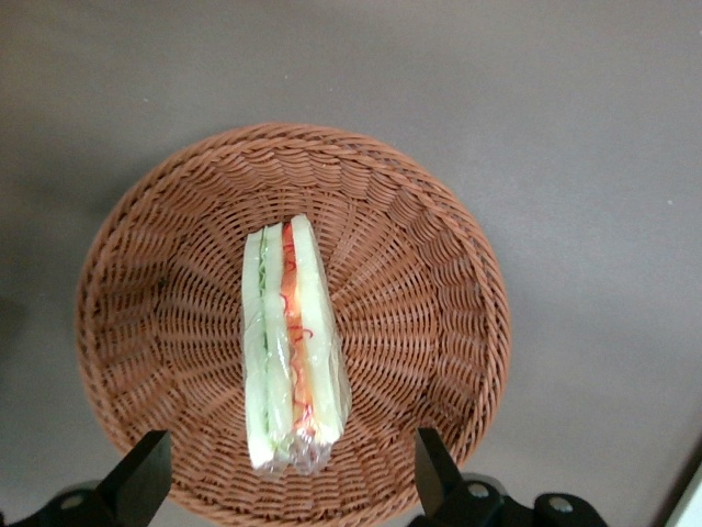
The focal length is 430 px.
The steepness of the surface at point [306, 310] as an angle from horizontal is 38°.
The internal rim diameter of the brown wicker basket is 27cm.
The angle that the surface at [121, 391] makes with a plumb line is 33°.
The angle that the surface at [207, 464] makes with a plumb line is 39°.
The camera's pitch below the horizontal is 80°.
